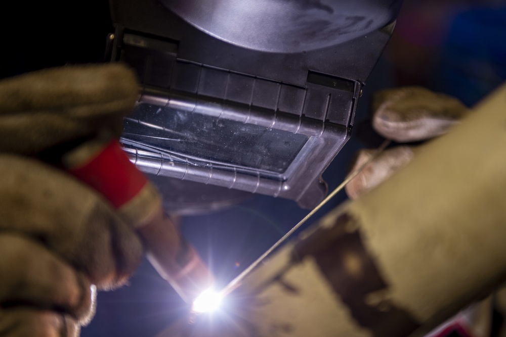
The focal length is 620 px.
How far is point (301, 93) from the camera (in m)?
0.486
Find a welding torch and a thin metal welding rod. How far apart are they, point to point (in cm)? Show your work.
Welding torch: at (140, 212), depth ~ 37.4 cm
Thin metal welding rod: at (302, 221), depth ~ 44.9 cm
Gap across the image ~ 10.3 cm
Depth gap = 44.9 - 37.4 = 7.5 cm
Straight-line distance = sqrt(gap across the image**2 + depth gap**2) = sqrt(10.3**2 + 7.5**2) = 12.7 cm
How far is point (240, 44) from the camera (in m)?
0.467
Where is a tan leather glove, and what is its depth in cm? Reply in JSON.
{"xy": [403, 128], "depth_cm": 53.2}
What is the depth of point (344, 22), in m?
0.449
